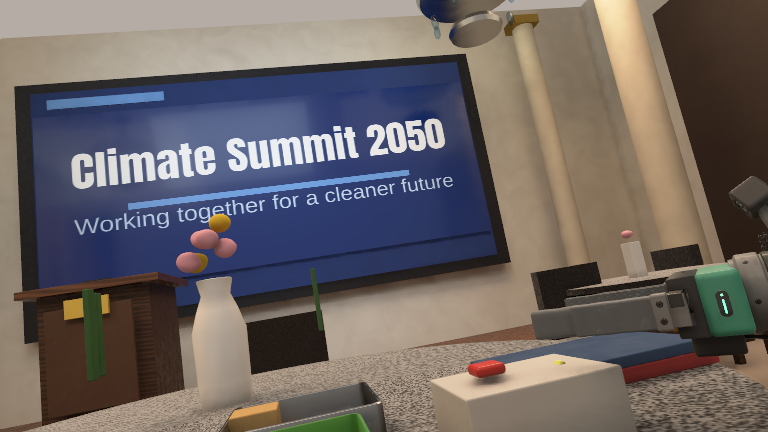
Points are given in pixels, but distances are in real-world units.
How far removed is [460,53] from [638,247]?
4691 millimetres

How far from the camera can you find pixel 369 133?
6116 millimetres

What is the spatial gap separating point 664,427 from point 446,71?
21.436 feet

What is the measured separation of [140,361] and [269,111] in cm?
341.3

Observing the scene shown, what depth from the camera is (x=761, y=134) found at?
176.49 inches

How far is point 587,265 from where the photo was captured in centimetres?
294.1

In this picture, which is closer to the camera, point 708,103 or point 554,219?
point 708,103

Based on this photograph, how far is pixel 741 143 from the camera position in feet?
15.38

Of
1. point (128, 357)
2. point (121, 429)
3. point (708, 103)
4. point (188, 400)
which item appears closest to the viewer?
point (121, 429)

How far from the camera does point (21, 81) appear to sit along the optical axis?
5.75 meters

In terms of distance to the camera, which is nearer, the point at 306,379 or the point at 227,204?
the point at 306,379

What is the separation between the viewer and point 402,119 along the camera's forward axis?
623.3cm

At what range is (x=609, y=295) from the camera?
0.49 metres

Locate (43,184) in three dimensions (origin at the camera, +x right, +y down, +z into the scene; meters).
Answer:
(-3.877, -0.359, 5.338)

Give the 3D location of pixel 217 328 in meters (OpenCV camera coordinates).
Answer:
(-0.314, 0.212, 0.884)

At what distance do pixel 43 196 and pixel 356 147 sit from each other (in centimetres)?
364.2

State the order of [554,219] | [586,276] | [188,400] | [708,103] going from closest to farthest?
[188,400] → [586,276] → [708,103] → [554,219]

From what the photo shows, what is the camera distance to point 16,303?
5.27m

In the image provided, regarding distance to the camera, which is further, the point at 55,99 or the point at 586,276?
the point at 55,99

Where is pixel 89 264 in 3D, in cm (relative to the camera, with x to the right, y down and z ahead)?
(-330.1, 54.4, 525.4)

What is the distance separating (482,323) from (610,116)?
3.71 metres

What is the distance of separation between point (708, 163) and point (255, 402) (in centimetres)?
572.2

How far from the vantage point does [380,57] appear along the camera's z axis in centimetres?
661.9
